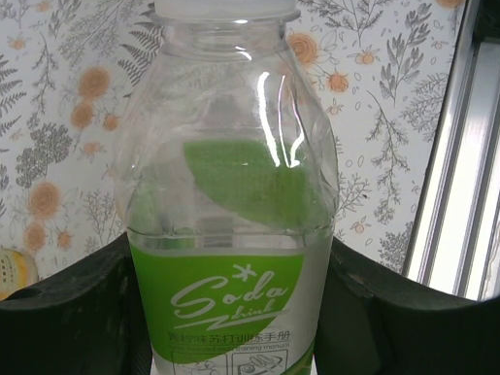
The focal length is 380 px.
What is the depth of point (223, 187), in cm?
8.1
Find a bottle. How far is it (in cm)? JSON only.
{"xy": [224, 169], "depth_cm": 8.0}
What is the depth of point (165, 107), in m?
0.09
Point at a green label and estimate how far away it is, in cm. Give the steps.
Position in the image: (214, 302)
Opposite edges: (144, 304), (287, 311)
Apparent size = √((287 - 144)² + (311 - 304)²) = 143 px
Physical size ≈ 3.6 cm
Distance = focal length · physical size / apparent size = 380 · 3.6 / 143 = 9.6 cm
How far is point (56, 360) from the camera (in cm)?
6.0
